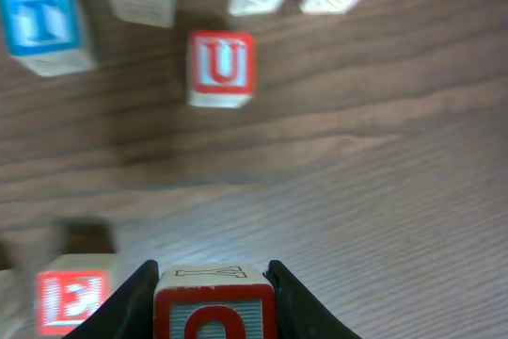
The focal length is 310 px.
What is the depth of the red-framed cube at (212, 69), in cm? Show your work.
True span ≈ 3.2 cm
Edges: (189, 69), (254, 69)
Span in pixels = 254 − 189 = 65 px
Distance = focal length × true span / span in pixels = 310 × 3.2 / 65 = 15.3 cm
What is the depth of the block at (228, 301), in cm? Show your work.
True span ≈ 2.8 cm
Edges: (154, 301), (274, 301)
Span in pixels = 274 − 154 = 120 px
Distance = focal length × true span / span in pixels = 310 × 2.8 / 120 = 7.2 cm
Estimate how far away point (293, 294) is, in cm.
7.2
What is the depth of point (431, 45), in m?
0.194
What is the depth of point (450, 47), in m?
0.196
